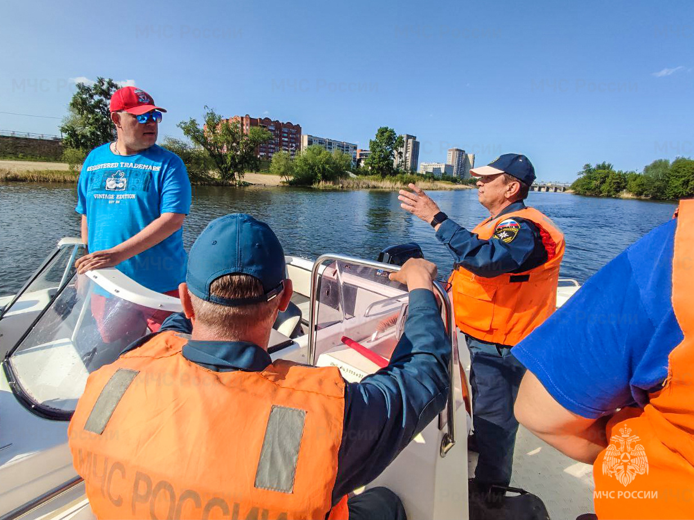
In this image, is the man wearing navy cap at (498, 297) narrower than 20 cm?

No.

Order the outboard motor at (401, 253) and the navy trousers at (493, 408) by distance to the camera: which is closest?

The navy trousers.

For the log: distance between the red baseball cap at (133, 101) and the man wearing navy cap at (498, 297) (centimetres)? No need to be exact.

190 cm.

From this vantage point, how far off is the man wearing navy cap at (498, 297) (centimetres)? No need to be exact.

185 cm.

